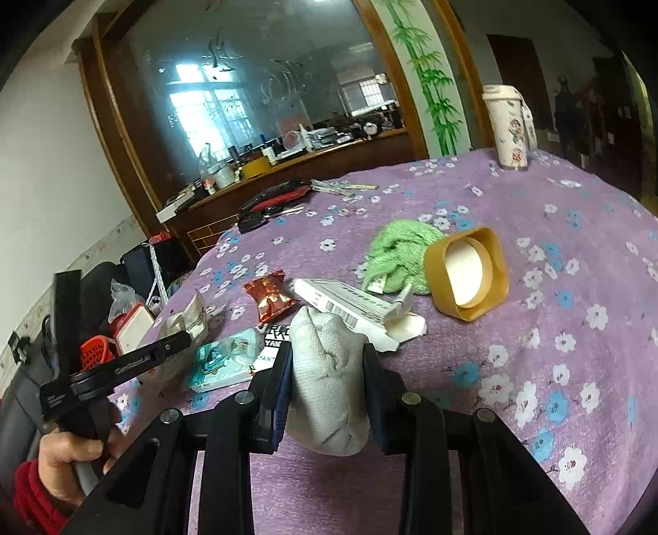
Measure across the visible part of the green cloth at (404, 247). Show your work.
Real size ≈ 6.8 cm
Endpoints: (393, 292), (412, 220)
Size in pixels = √((412 - 393)² + (292 - 220)²) = 74 px
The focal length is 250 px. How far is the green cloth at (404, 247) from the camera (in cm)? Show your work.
Depth = focal length × real size / size in pixels = 250 × 6.8 / 74 = 23.0 cm
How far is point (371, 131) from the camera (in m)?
0.64
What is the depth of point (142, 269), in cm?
98.3
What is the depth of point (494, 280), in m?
0.18
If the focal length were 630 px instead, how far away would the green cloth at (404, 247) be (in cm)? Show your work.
Depth = focal length × real size / size in pixels = 630 × 6.8 / 74 = 57.9 cm
